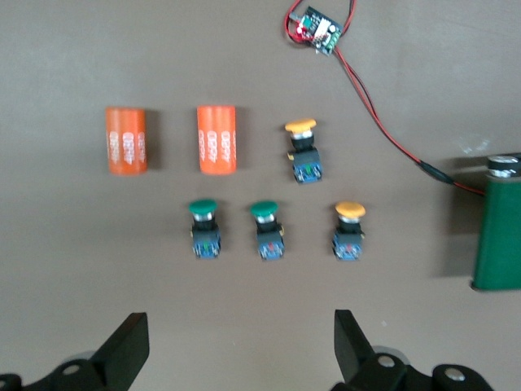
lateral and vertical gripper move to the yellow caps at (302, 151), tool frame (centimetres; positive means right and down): (6.0, -10.1)
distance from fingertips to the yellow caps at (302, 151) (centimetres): 27.6
